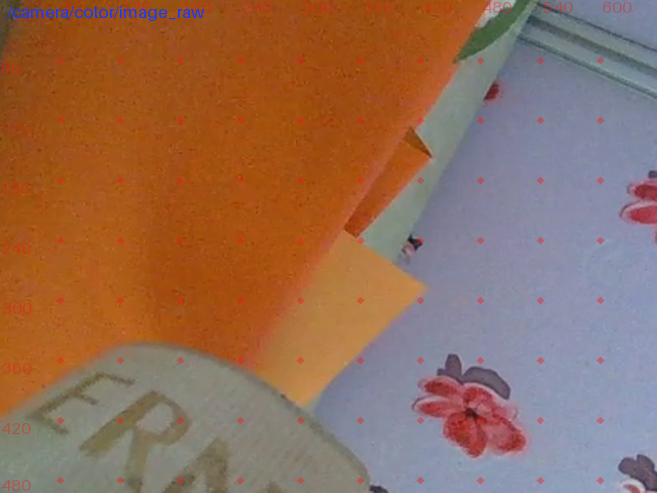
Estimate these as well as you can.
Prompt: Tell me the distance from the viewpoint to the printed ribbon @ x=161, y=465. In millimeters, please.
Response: 61

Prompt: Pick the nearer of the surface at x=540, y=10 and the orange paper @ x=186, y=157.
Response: orange paper @ x=186, y=157

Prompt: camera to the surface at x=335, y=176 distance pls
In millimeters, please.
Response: 110

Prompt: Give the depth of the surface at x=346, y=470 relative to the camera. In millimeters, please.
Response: 69

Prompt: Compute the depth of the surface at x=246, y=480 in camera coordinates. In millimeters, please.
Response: 62

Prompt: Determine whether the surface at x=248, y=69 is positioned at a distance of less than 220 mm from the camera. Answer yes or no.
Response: Yes

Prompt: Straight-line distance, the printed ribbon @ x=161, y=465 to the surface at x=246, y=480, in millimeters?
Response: 8

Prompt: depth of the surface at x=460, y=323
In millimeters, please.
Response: 658

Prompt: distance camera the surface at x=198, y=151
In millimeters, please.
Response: 110

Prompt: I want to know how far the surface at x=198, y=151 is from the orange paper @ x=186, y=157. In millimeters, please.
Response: 2

